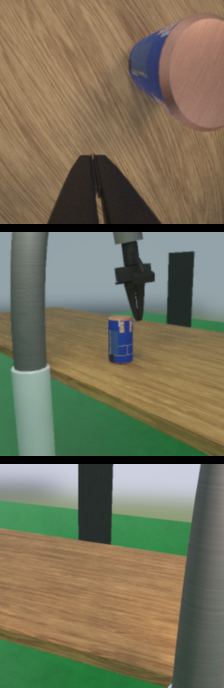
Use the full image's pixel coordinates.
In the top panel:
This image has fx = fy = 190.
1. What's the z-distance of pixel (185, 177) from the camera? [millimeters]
~249 mm
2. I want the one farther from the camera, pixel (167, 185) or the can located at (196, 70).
pixel (167, 185)
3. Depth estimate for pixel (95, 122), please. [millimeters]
~219 mm
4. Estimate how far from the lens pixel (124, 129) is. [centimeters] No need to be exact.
~22 cm
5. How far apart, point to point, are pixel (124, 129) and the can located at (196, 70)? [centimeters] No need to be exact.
~15 cm
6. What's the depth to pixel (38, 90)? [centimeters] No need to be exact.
~21 cm
